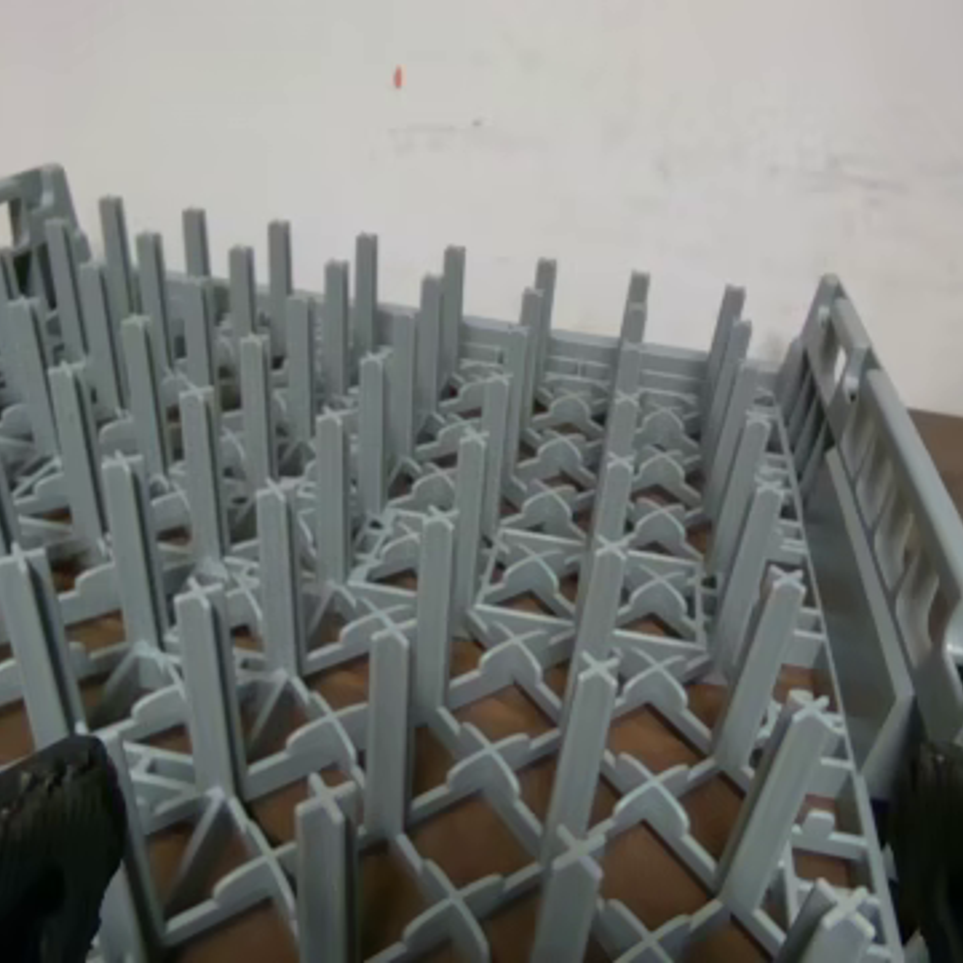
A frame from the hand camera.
Would a 60 cm forward shift leave the gripper's fingertips beyond the grey dish rack at (715, 509)? (Y/N)
Y.
Horizontally in the image, which side of the gripper is the grey dish rack at (715, 509) on?
Right.
